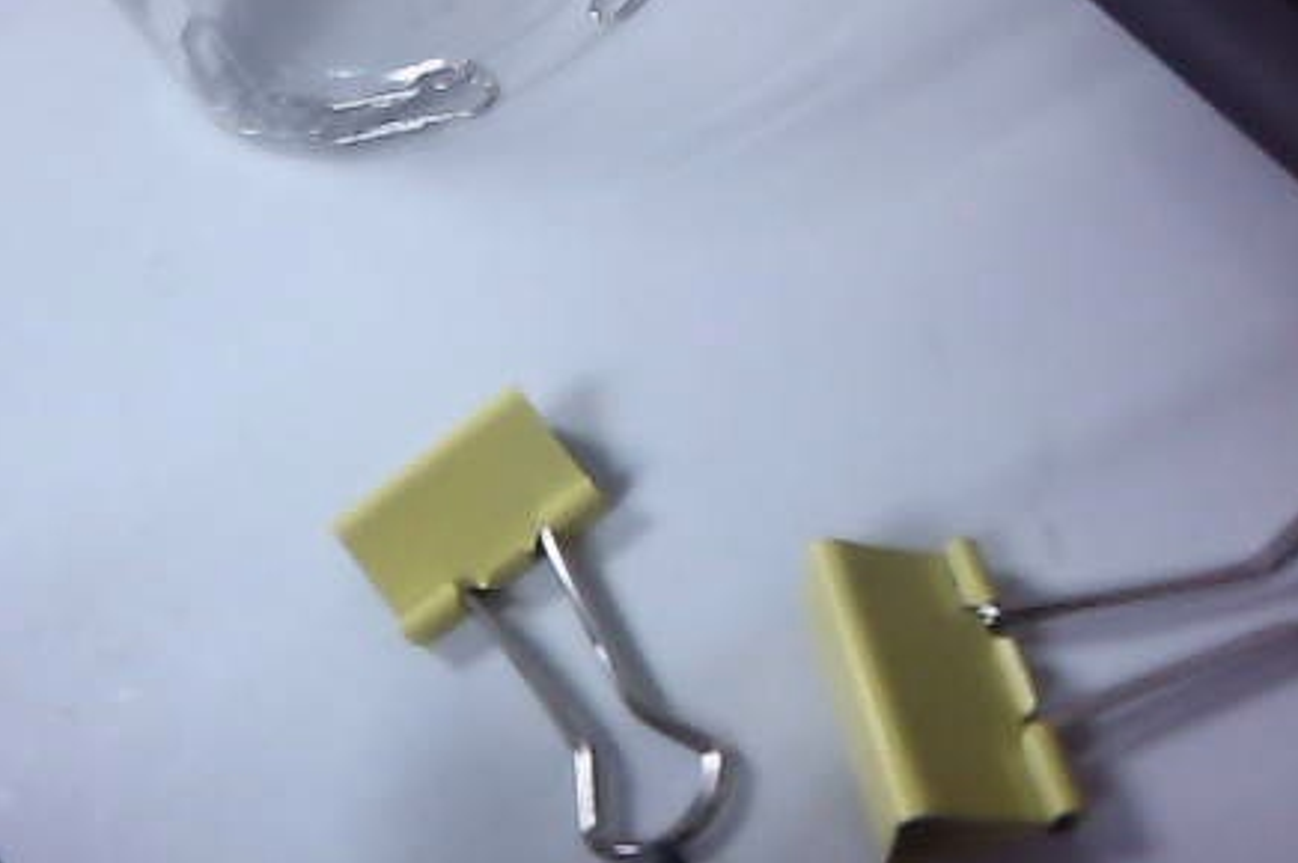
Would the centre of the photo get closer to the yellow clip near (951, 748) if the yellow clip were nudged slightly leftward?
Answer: yes
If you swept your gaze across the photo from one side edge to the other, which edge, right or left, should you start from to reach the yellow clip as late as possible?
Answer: left
